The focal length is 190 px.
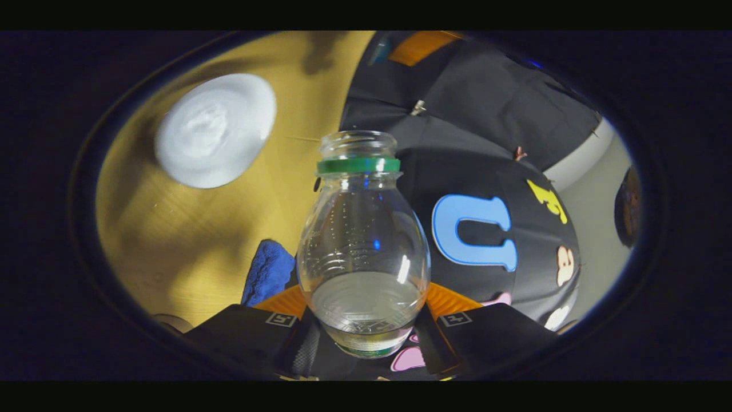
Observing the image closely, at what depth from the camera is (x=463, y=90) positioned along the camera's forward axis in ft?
1.345

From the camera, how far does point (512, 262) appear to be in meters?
0.426

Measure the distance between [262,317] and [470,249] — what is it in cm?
50.9

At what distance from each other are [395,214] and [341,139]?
4.2cm

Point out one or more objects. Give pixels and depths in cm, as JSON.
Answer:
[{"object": "bottle", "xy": [363, 252], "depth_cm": 7.1}]

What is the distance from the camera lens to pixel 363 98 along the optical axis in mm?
515

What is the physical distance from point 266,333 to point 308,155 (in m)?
0.259

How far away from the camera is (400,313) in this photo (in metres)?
0.075

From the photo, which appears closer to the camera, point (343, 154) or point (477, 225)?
point (343, 154)

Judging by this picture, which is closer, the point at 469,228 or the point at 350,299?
the point at 350,299

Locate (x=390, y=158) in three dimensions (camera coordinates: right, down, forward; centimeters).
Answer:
(1.0, -2.6, 7.5)

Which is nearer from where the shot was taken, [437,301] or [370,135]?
[370,135]

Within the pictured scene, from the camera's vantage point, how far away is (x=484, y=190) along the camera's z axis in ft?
1.534

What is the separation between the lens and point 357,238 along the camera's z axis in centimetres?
7.2

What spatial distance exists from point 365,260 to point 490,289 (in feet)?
1.802

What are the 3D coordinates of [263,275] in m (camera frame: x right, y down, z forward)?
(-0.150, 0.105, 0.214)

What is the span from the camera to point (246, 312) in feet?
0.209

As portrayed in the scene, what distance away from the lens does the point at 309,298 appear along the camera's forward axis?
80 mm
